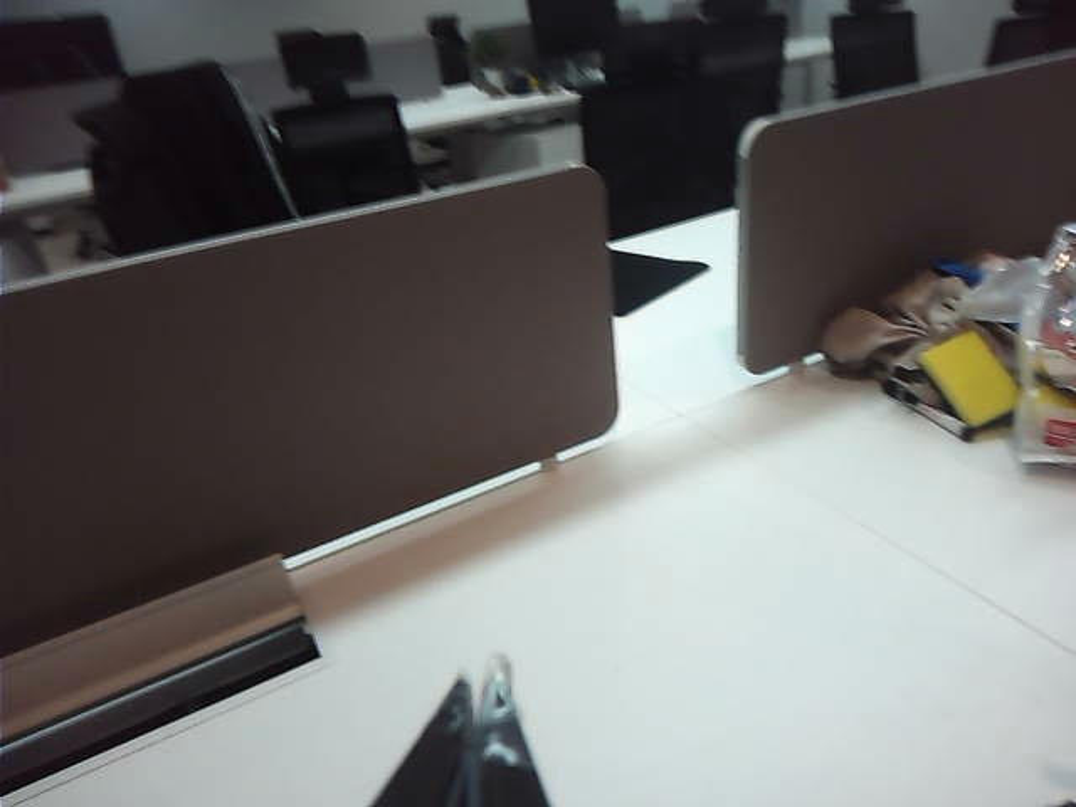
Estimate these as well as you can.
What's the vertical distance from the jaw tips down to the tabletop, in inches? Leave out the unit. 16.9
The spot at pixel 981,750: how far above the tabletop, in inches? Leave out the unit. 0.0
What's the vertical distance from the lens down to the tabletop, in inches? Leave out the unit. 20.0
